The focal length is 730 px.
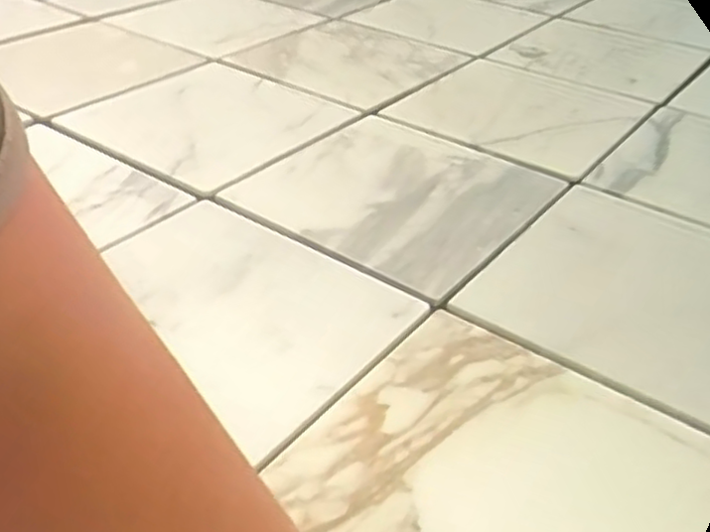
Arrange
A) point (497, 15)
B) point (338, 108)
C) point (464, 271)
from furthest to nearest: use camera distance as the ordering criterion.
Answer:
point (497, 15) > point (338, 108) > point (464, 271)

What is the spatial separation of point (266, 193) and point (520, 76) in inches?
20.71

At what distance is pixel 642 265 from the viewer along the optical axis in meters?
0.731

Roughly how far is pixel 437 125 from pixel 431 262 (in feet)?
1.031

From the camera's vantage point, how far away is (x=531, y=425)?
1.858ft

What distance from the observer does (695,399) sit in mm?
596

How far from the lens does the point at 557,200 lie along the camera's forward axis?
834 mm

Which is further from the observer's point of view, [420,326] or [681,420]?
[420,326]

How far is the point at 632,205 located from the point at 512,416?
1.283ft

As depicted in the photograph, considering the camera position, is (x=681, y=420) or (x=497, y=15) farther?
(x=497, y=15)

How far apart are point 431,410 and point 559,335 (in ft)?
0.484

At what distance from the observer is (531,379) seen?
599 mm

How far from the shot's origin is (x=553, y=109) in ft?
3.369

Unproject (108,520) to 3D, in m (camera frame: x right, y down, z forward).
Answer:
(-0.061, 0.063, 0.180)

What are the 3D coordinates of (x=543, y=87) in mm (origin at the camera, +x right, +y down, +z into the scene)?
(284, -268, 1091)

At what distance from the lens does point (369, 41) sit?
3.876 feet

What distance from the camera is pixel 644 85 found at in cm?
115.2

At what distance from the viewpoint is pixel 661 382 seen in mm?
597

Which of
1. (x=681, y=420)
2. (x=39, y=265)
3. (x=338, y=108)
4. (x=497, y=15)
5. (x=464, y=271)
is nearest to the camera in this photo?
(x=39, y=265)

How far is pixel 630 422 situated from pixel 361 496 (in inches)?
8.83

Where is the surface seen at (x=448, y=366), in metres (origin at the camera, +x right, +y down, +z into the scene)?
(0.078, 0.085, 0.610)

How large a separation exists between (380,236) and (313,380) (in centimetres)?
21.6
